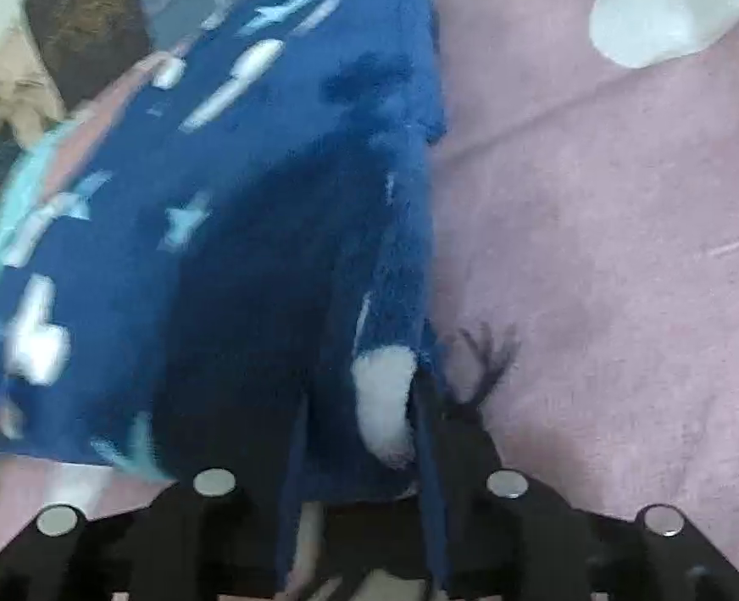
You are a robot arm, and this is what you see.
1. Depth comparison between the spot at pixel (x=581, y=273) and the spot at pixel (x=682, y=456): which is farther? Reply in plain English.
The spot at pixel (x=581, y=273).
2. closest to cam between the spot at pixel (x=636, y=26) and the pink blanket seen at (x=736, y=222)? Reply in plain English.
Should be the pink blanket seen at (x=736, y=222).
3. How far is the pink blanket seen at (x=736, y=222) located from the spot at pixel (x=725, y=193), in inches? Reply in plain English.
It comes to 0.3 inches.
